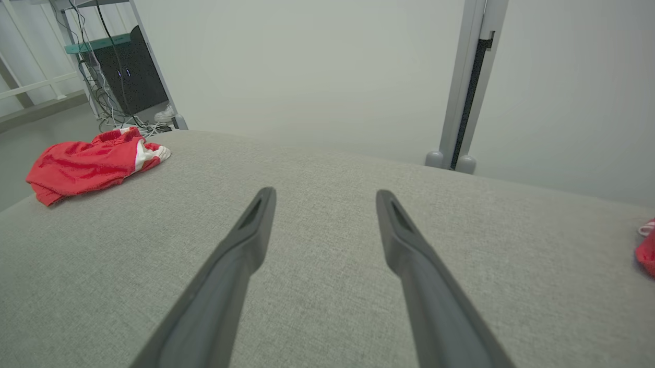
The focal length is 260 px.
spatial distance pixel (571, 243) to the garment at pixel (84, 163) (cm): 60
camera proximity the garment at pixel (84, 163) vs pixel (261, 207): pixel (261, 207)
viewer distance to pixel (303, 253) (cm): 24
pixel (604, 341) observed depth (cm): 16
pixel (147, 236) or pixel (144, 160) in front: pixel (147, 236)
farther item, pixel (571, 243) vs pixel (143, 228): pixel (143, 228)
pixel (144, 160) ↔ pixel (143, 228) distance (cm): 15
